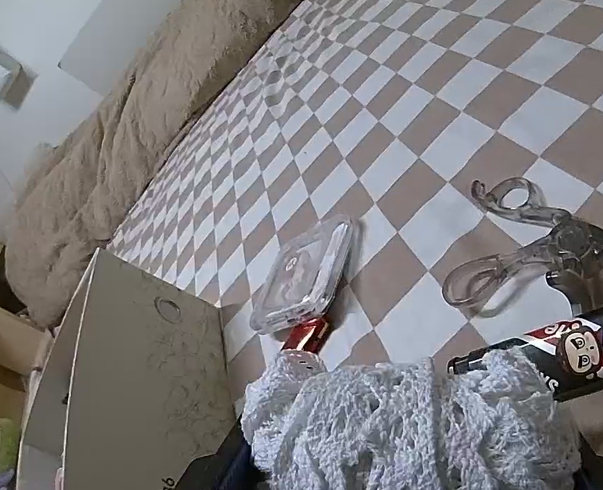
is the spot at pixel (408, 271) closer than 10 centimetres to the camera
no
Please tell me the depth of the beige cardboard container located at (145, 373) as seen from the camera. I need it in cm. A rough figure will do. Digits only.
26
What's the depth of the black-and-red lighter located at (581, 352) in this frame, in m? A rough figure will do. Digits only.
0.11
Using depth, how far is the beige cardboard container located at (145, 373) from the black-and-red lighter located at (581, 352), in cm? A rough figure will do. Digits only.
24
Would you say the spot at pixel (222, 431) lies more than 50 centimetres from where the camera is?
no
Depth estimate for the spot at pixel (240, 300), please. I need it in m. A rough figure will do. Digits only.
0.33
